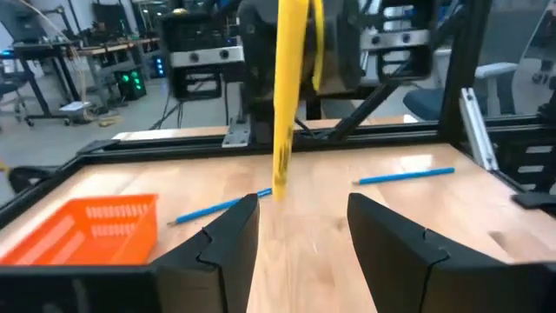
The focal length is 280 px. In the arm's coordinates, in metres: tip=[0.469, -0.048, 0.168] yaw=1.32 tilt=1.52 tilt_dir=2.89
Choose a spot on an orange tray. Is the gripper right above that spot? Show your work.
Orange tray: at (99, 231)
Where the gripper would land: below the picture
Gap right in the picture ≈ -0.247 m
Gap up in the picture ≈ 0.193 m
Picture right, in the arm's axes = (cos(yaw), sin(yaw)) = (cos(1.32), sin(1.32)) = (0.248, 0.969)
Picture up, in the arm's axes = (-sin(yaw), cos(yaw)) = (-0.969, 0.248)
Move = gap right × picture right + gap up × picture up = -0.247 × (0.248, 0.969) + 0.193 × (-0.969, 0.248) = (-0.248, -0.191) m
New position = tip + move = (0.469, -0.048) + (-0.248, -0.191) = (0.221, -0.239) m
Distance to move = √((-0.248)² + (-0.191)²) = 0.313 m
Lined up (within 0.02 m)? 0.313 ≥ 0.02, so no
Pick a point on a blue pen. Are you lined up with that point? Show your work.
Blue pen: at (393, 177)
Where the gripper would land: below the picture
Gap right in the picture ≈ 0.157 m
Gap up in the picture ≈ 0.299 m
Picture right, in the arm's axes = (cos(yaw), sin(yaw)) = (cos(1.32), sin(1.32)) = (0.248, 0.969)
Picture up, in the arm's axes = (-sin(yaw), cos(yaw)) = (-0.969, 0.248)
Move = gap right × picture right + gap up × picture up = 0.157 × (0.248, 0.969) + 0.299 × (-0.969, 0.248) = (-0.251, 0.226) m
New position = tip + move = (0.469, -0.048) + (-0.251, 0.226) = (0.218, 0.178) m
Distance to move = √((-0.251)² + 0.226²) = 0.338 m
Lined up (within 0.02 m)? 0.338 ≥ 0.02, so no
